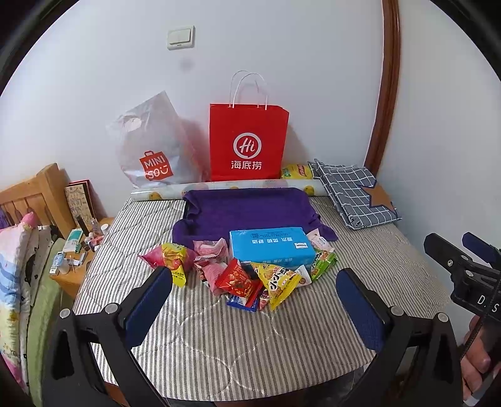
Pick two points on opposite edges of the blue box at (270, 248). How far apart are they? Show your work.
True size ~ 15.9 cm
Edges: (229, 248), (312, 248)
Size in the image = 312 - 229 = 83 px
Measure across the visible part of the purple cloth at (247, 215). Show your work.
True size ~ 34.3 cm
Edges: (179, 220), (316, 212)
Size in the image = sqrt((316 - 179)**2 + (220 - 212)**2) = 137 px
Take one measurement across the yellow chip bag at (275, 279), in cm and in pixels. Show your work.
True size ~ 5.1 cm
Edges: (264, 285), (295, 271)
Size in the image = sqrt((295 - 264)**2 + (285 - 271)**2) = 34 px
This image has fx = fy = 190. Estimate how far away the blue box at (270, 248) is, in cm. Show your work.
Depth = focal length * true size / size in the image = 190 * 15.9 / 83 = 36.4 cm
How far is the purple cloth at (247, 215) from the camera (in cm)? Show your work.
Depth = focal length * true size / size in the image = 190 * 34.3 / 137 = 47.6 cm
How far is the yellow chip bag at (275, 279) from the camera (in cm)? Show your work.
Depth = focal length * true size / size in the image = 190 * 5.1 / 34 = 28.5 cm
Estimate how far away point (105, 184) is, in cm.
64.5
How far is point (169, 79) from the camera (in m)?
0.474
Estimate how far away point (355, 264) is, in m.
0.401
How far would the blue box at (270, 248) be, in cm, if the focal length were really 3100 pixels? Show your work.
Depth = focal length * true size / size in the image = 3100 * 15.9 / 83 = 593.9 cm
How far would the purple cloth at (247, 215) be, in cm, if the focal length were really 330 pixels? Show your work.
Depth = focal length * true size / size in the image = 330 * 34.3 / 137 = 82.6 cm
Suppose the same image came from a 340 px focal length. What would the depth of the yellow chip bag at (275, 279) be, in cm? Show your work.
Depth = focal length * true size / size in the image = 340 * 5.1 / 34 = 51.0 cm
